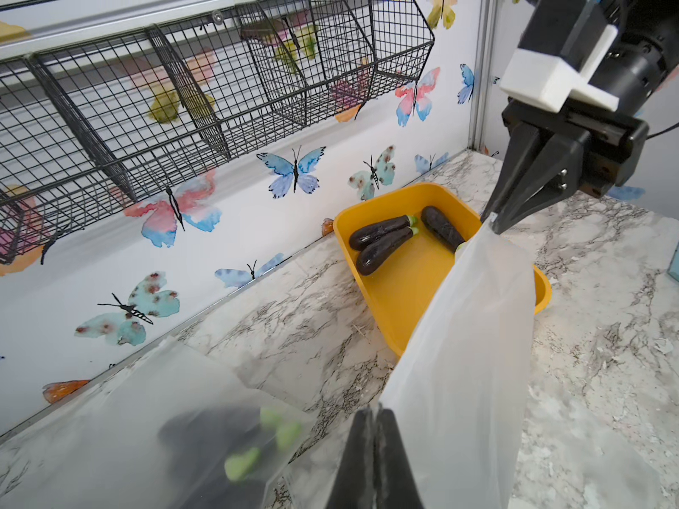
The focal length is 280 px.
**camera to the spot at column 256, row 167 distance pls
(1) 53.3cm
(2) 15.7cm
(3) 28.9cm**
1

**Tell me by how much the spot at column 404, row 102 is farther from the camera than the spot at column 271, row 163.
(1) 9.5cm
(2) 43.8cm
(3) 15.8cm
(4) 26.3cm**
1

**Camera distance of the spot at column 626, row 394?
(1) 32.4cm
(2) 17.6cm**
1

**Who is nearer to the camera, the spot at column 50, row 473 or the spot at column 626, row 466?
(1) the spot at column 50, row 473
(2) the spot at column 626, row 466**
2

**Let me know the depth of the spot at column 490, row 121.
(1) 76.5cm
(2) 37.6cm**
1

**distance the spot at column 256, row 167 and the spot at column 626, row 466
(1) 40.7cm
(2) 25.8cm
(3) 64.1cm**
3

